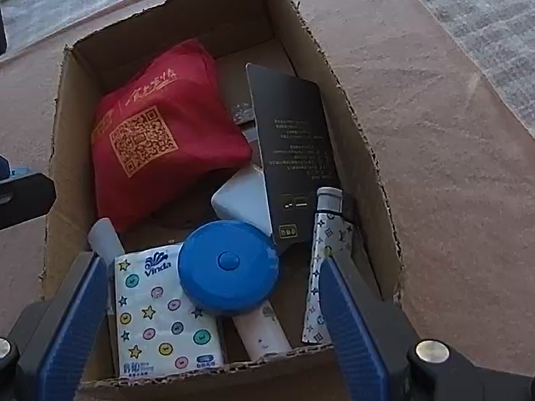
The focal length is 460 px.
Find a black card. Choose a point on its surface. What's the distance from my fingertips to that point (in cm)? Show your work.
Where the fingertips would meet: pixel (215, 269), depth ≈ 12.9 cm
Black card: pixel (288, 107), depth ≈ 25.2 cm
Ahead = object depth - fingertip depth = 25.2 - 12.9 = 12.3 cm
Right of the fingertips ≈ 4.2 cm
Down from the fingertips ≈ -5.8 cm
Distance = sqrt(ahead^2 + right^2 + down^2) = sqrt(12.3^2 + 4.2^2 + (-5.8)^2) = 14.2 cm
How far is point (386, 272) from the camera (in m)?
0.194
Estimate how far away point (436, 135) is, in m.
0.266
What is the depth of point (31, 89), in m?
0.441
